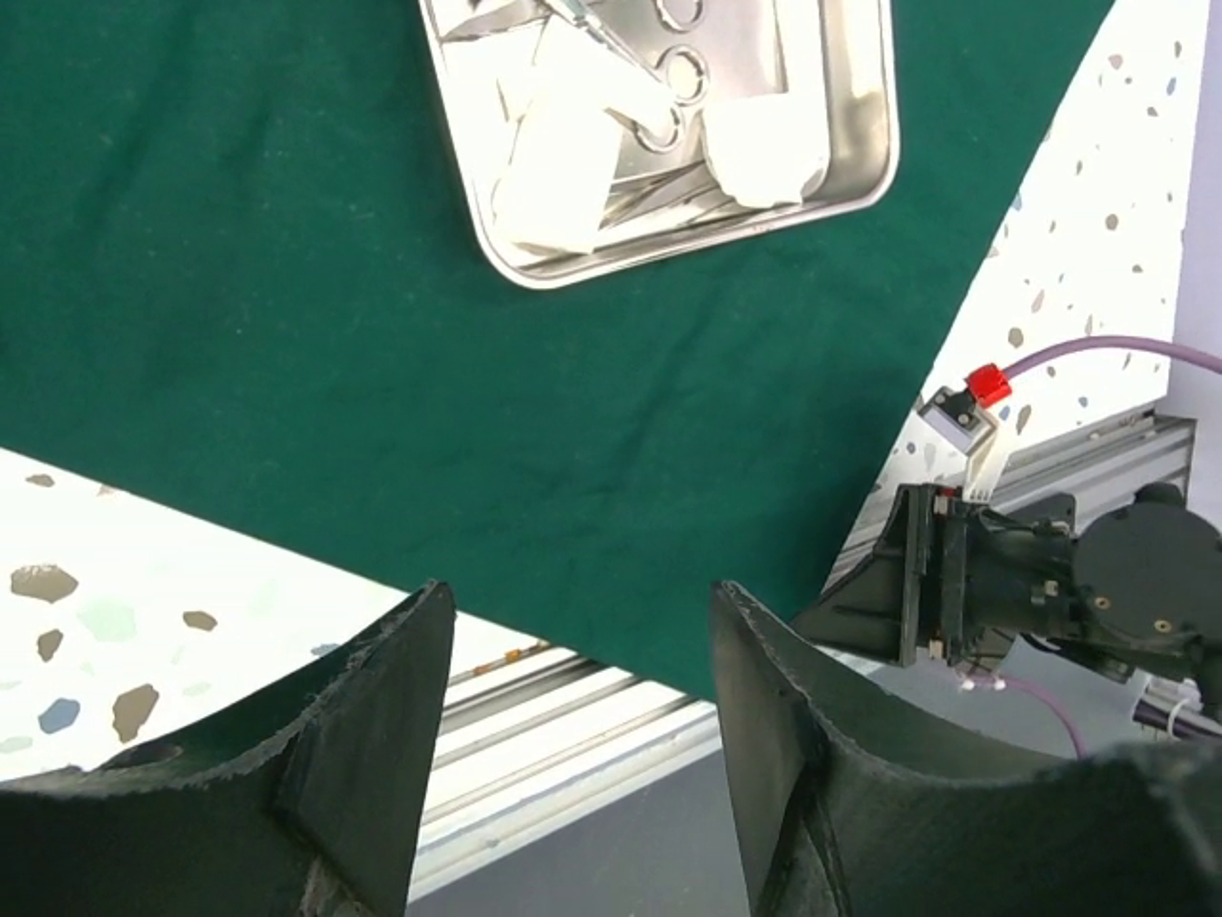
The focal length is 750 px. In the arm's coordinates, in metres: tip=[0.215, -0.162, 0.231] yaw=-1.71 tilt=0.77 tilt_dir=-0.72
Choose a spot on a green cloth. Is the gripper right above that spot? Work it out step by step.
Green cloth: at (260, 333)
Spot straight below the gripper: (372, 421)
Offset right in the image: about -0.043 m
Offset up in the image: about 0.040 m
Image right, in the arm's axes = (cos(yaw), sin(yaw)) = (cos(-1.71), sin(-1.71)) = (-0.139, -0.990)
Image up, in the arm's axes = (-sin(yaw), cos(yaw)) = (0.990, -0.139)
Move = offset right * image right + offset up * image up = -0.043 * (-0.139, -0.990) + 0.040 * (0.990, -0.139) = (0.046, 0.037) m
Goal = tip + move = (0.215, -0.162) + (0.046, 0.037) = (0.261, -0.125) m
Length of the move = sqrt(0.046^2 + 0.037^2) = 0.059 m
Lined up (within 0.02 m)? 0.059 >= 0.02, so no
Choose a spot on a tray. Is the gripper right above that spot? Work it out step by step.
Tray: at (736, 48)
Spot straight below the gripper: (372, 421)
Offset right in the image: about 0.187 m
Offset up in the image: about 0.180 m
Image right, in the arm's axes = (cos(yaw), sin(yaw)) = (cos(-1.71), sin(-1.71)) = (-0.139, -0.990)
Image up, in the arm's axes = (-sin(yaw), cos(yaw)) = (0.990, -0.139)
Move = offset right * image right + offset up * image up = 0.187 * (-0.139, -0.990) + 0.180 * (0.990, -0.139) = (0.152, -0.210) m
Goal = tip + move = (0.215, -0.162) + (0.152, -0.210) = (0.367, -0.372) m
Length of the move = sqrt(0.152^2 + (-0.210)^2) = 0.259 m
Lined up (within 0.02 m)? 0.259 >= 0.02, so no
